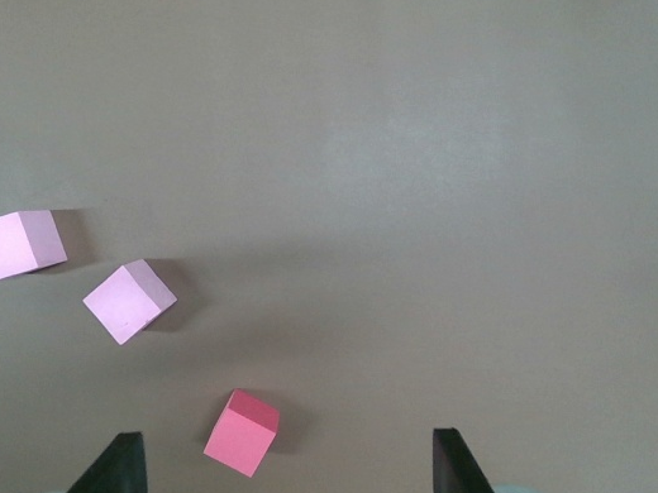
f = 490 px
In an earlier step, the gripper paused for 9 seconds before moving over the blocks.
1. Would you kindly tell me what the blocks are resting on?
A plain grey surface
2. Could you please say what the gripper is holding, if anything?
Nothing
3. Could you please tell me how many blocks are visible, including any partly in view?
Three blocks
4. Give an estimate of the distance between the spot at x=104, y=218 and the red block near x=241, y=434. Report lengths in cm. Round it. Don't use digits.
Twenty-nine centimetres
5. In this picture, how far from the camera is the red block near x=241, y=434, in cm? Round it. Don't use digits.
Fifty-two centimetres
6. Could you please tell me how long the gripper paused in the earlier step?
9 seconds
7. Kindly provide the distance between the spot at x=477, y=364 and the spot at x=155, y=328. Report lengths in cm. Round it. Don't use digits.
Thirty-eight centimetres
